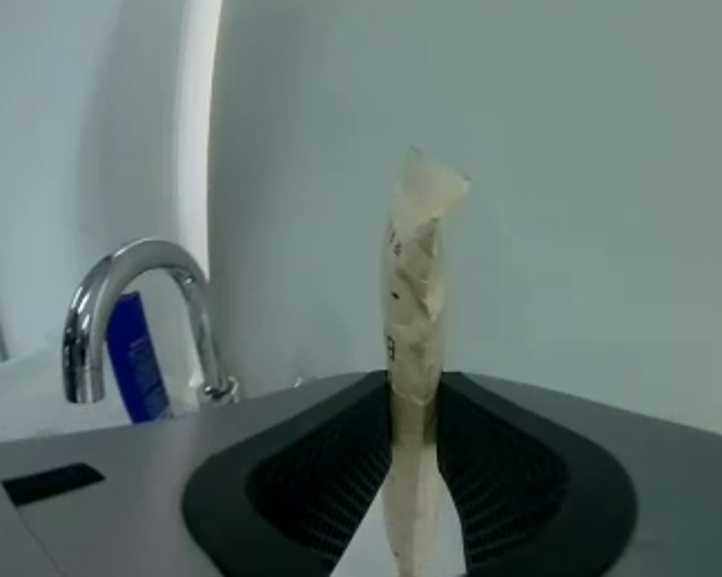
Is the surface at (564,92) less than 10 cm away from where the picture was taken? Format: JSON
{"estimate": false}
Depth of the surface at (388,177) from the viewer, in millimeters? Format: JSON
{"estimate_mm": 389}
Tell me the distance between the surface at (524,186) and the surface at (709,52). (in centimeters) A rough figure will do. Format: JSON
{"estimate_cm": 29}
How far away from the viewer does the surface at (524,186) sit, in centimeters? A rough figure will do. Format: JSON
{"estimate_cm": 33}
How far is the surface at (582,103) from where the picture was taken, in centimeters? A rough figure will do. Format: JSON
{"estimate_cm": 28}
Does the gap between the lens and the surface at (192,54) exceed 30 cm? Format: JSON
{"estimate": true}
